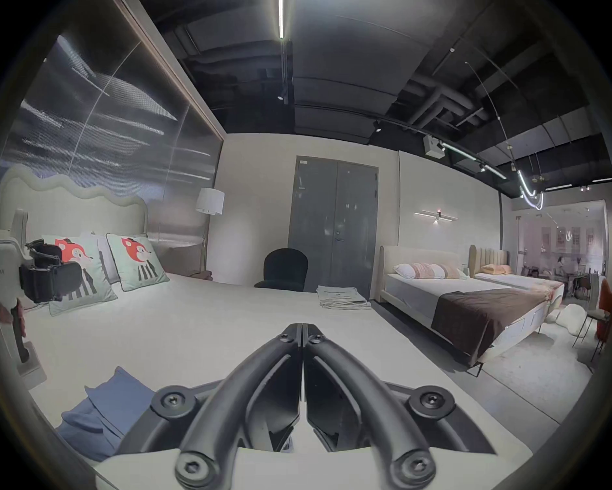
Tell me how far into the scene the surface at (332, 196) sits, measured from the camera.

The depth is 289.9 centimeters.

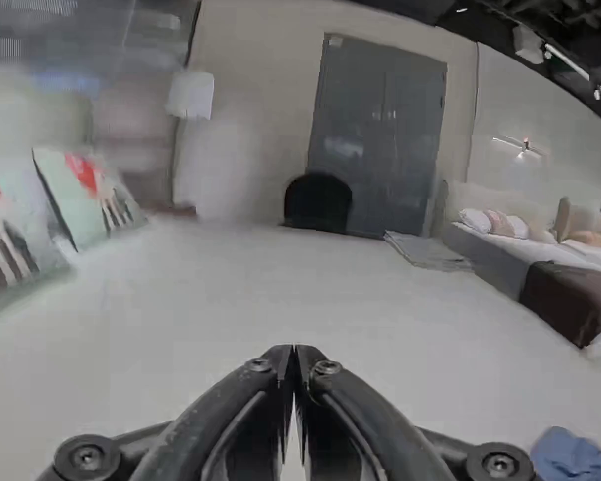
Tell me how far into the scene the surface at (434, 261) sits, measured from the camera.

The depth is 105.9 centimeters.

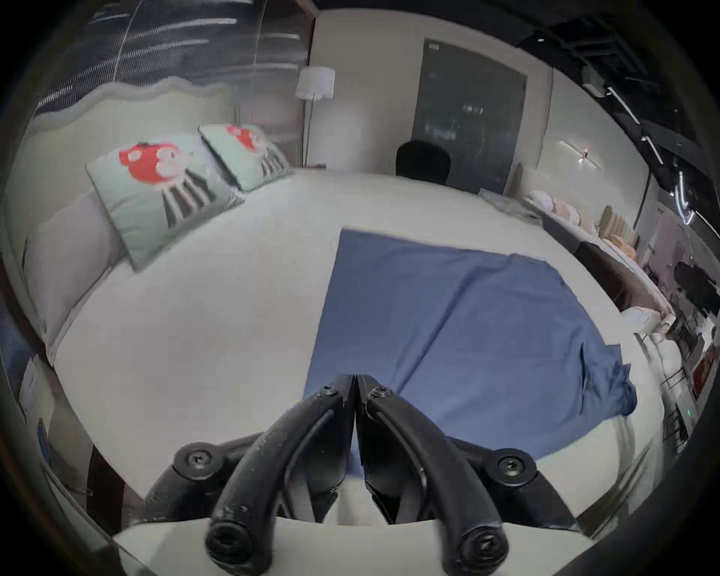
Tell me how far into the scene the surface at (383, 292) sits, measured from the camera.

The depth is 31.7 centimeters.

